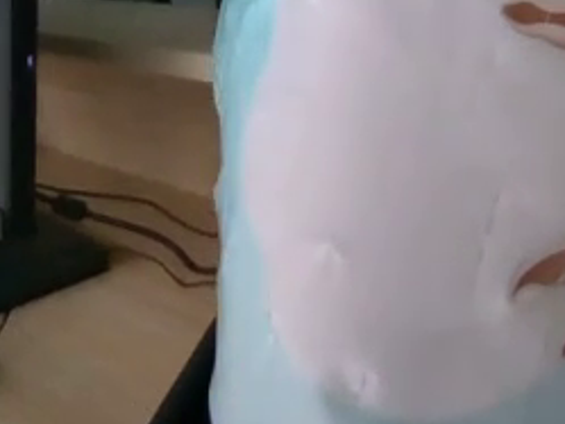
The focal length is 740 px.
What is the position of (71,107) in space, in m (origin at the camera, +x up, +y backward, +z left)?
(0.106, -0.851, 0.213)

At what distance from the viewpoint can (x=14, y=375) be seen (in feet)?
1.557

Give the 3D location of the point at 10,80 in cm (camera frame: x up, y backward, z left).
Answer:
(6.4, -41.0, 13.1)

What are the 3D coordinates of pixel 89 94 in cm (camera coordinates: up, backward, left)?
(11.6, -81.4, 18.7)

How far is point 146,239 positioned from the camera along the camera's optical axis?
641 mm

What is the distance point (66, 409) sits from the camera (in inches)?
17.00

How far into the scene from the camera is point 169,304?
0.530 m

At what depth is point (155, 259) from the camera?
59.7cm

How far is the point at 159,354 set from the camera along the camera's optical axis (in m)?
0.472

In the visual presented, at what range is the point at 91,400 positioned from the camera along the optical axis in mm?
436

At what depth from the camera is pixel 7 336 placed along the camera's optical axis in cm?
52.2

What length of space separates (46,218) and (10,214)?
0.277 m

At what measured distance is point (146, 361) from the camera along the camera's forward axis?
468mm

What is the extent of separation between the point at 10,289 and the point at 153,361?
0.505ft
